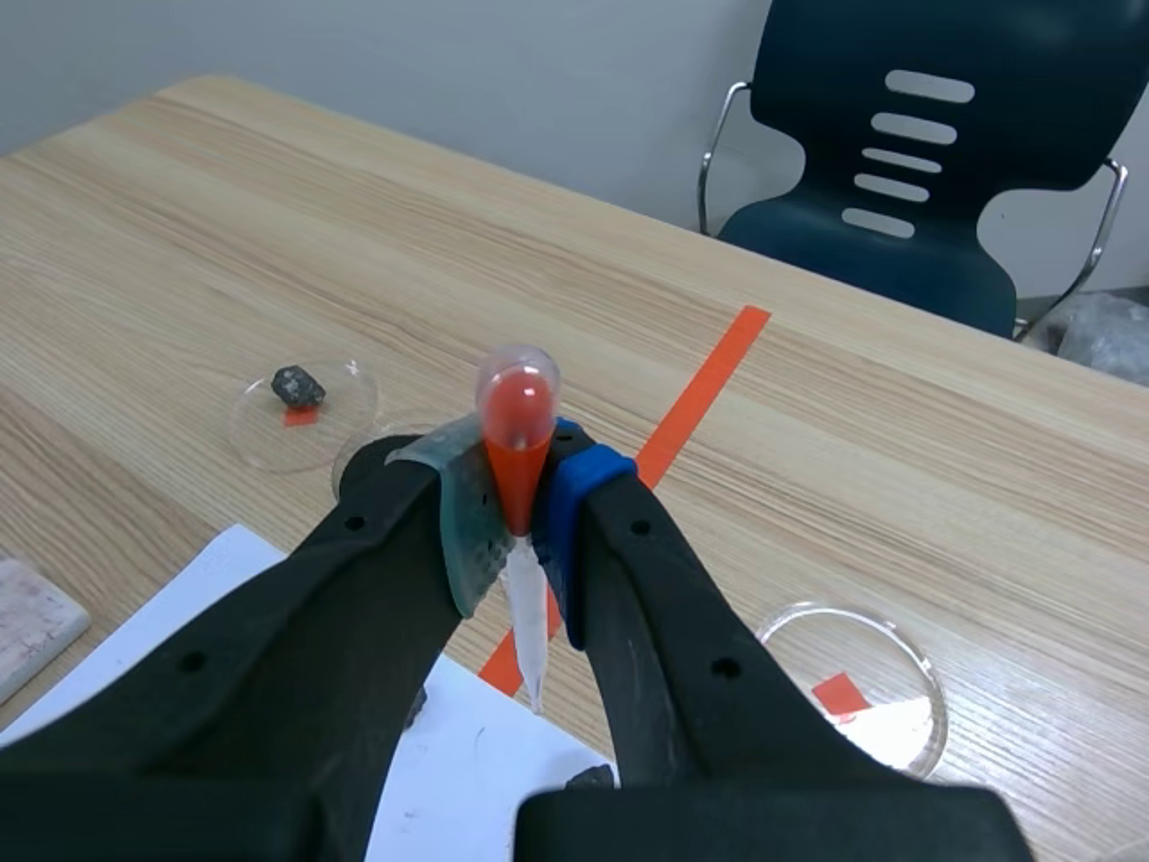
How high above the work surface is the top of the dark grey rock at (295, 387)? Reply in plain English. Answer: It reaches 23 millimeters.
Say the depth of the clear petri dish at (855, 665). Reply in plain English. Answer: I'd estimate 336 millimeters.
